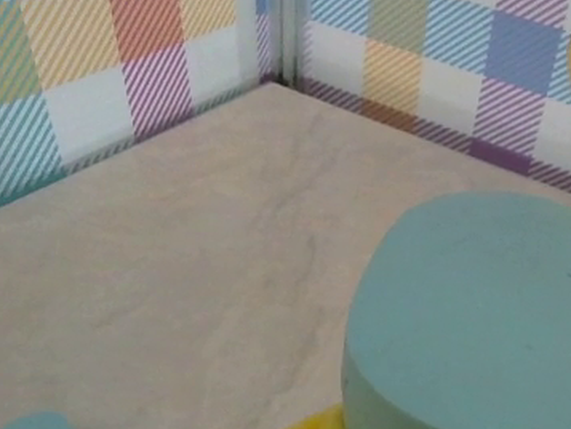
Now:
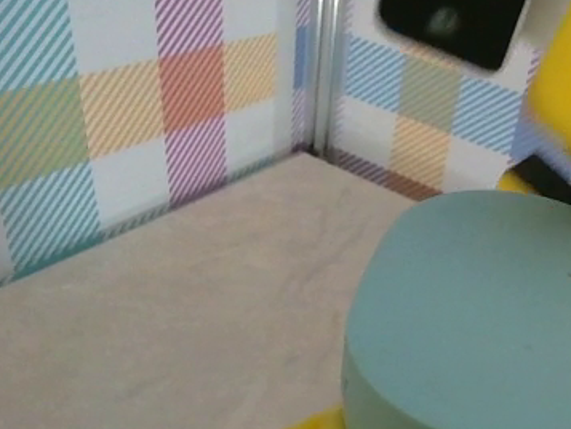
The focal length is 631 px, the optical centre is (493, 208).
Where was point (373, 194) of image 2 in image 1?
[346, 120]
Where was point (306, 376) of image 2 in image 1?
[284, 298]
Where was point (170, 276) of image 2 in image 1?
[138, 207]
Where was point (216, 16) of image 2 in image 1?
out of view
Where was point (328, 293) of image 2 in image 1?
[303, 218]
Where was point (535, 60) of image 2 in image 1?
out of view
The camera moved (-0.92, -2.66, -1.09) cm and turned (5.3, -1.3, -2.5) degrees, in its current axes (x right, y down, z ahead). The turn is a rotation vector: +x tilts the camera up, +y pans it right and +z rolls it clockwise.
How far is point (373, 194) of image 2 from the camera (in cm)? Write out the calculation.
Match in image 1: (346, 120)
Lens distortion: small
Corrected for the turn = (346, 120) rotated by (-5.3, 1.3, 2.5) degrees = (365, 173)
Shift in y = 173 − 194 = -21 px
Pixels from centre = 173 − 208 = -35 px
Depth = (focal length × move down − pixels from centre × move ahead) ÷ shift = (631 × (-2.66) − (-35) × (-1.09)) ÷ (-21) = (-1678.46 − 38.15) ÷ (-21) = -1716.61 ÷ (-21) = 81.7 cm
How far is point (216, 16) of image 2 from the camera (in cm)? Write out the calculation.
Match in image 1: out of view, so can't triangulate
Estimated depth ≈ 70.2 cm
